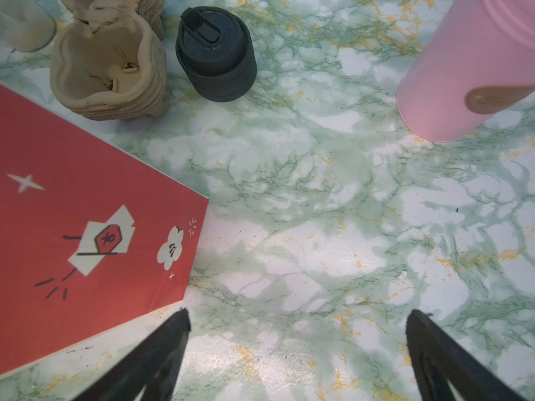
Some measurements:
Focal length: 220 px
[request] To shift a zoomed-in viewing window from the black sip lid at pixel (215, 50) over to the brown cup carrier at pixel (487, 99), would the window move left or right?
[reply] Right.
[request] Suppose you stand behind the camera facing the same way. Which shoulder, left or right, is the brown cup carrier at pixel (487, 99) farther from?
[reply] Left.
